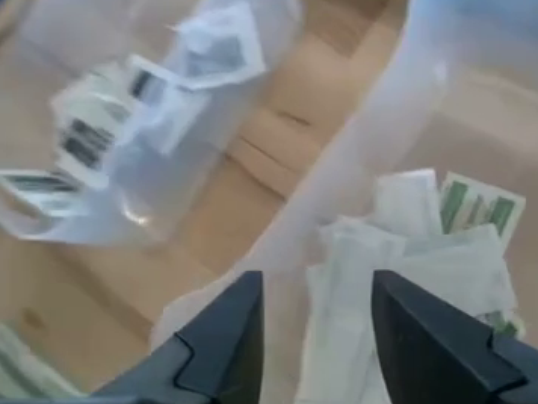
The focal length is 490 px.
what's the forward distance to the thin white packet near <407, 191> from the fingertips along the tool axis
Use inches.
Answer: 4.7
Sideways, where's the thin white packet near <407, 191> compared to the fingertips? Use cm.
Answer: 4.7 right
